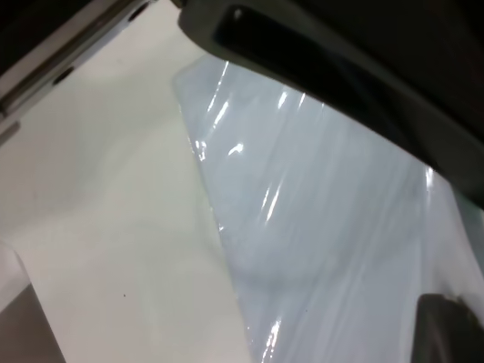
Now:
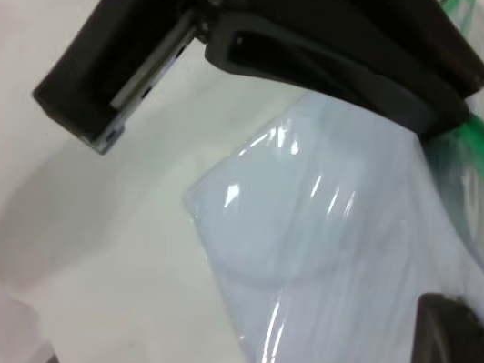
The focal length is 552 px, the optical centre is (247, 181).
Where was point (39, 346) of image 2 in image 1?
[7, 280]
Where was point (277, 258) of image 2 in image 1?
[293, 214]
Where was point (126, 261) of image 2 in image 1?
[120, 205]
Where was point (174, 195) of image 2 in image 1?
[176, 136]
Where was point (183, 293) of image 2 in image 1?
[184, 243]
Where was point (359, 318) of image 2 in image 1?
[384, 285]
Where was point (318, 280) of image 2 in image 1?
[339, 241]
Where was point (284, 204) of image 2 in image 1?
[304, 156]
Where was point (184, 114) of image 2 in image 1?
[190, 46]
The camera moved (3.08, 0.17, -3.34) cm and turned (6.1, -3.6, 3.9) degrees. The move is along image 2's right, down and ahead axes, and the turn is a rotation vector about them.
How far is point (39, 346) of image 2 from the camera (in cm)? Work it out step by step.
In image 1: (7, 280)
Lens distortion: small
With the camera's turn undone = (7, 280) rotated by (-6.1, 3.6, -3.9) degrees = (51, 354)
Parallax in x = 51 − 39 = 12 px
Pixels from centre = 51 − 247 = -196 px
Depth = (focal length × move right − pixels from centre × move ahead) ÷ parallax = (552 × 3.08 − (-196) × (-3.34)) ÷ 12 = (1700.16 − 654.64) ÷ 12 = 1045.52 ÷ 12 = 87.1 cm
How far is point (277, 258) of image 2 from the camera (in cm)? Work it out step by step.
In image 1: (293, 214)
Lens distortion: small
With the camera's turn undone = (293, 214) rotated by (-6.1, 3.6, -3.9) degrees = (333, 270)
Parallax in x = 333 − 277 = 56 px
Pixels from centre = 333 − 247 = 86 px
Depth = (focal length × move right − pixels from centre × move ahead) ÷ parallax = (552 × 3.08 − 86 × (-3.34)) ÷ 56 = (1700.16 − (-287.24)) ÷ 56 = 1987.4 ÷ 56 = 35.5 cm
